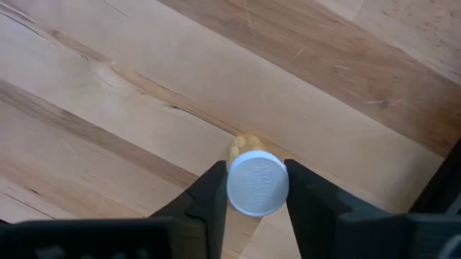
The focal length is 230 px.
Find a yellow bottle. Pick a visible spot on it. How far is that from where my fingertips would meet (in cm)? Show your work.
Where the fingertips would meet: pixel (257, 170), depth ≈ 10.9 cm
Yellow bottle: pixel (257, 183), depth ≈ 9.2 cm
Forward = object depth − fingertip depth = 9.2 − 10.9 = -1.7 cm
Right of the fingertips ≈ -0.2 cm
Down from the fingertips ≈ 0.3 cm
Distance = √(forward² + right² + down²) = √((-1.7)² + (-0.2)² + 0.3²) = 1.7 cm
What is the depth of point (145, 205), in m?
0.165
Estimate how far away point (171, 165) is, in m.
0.160
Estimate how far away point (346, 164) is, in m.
0.162
